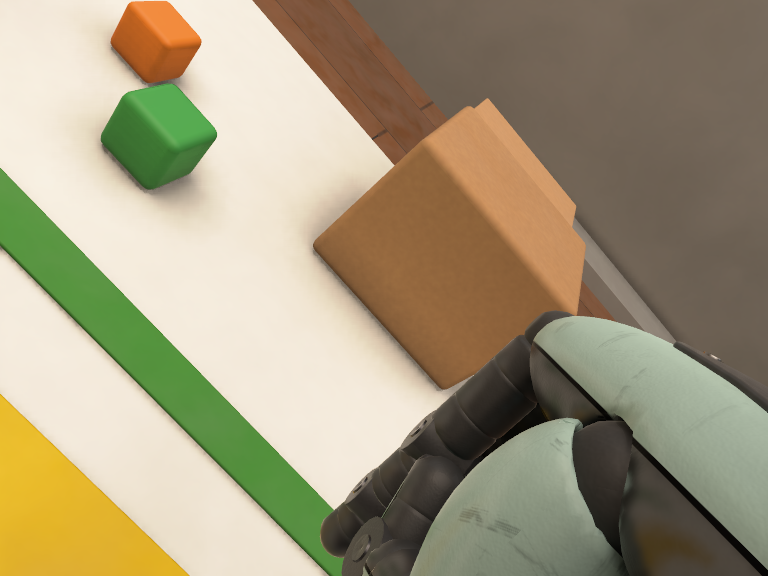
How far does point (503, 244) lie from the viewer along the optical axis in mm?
362

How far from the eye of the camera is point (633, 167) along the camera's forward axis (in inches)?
66.35

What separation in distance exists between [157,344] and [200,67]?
10.42 inches

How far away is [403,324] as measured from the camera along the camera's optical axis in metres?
0.421

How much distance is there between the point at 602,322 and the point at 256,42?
1.701 feet

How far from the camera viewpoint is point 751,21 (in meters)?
1.425

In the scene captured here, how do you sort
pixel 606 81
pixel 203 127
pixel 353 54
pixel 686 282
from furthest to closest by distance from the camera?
pixel 686 282 > pixel 606 81 > pixel 353 54 > pixel 203 127

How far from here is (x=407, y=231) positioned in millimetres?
383

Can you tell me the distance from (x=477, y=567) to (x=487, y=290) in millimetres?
316

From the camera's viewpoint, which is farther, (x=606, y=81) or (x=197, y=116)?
(x=606, y=81)

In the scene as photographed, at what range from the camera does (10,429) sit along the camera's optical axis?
22.4cm

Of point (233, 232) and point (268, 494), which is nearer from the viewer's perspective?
point (268, 494)

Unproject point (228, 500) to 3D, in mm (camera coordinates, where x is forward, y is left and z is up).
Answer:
(274, 78, -107)

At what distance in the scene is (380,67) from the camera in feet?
2.560

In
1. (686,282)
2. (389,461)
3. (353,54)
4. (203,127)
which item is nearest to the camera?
(389,461)

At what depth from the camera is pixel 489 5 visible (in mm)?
1625

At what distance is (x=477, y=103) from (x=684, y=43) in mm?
593

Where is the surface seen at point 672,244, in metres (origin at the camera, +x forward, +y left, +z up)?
(1.747, -0.926, 0.140)

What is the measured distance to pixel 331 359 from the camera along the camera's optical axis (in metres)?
0.376

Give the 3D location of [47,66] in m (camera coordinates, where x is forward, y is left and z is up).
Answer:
(0.339, 0.209, 0.138)

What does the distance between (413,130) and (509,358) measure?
26.17 inches

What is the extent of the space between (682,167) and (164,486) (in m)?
1.765

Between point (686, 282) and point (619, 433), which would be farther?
point (686, 282)
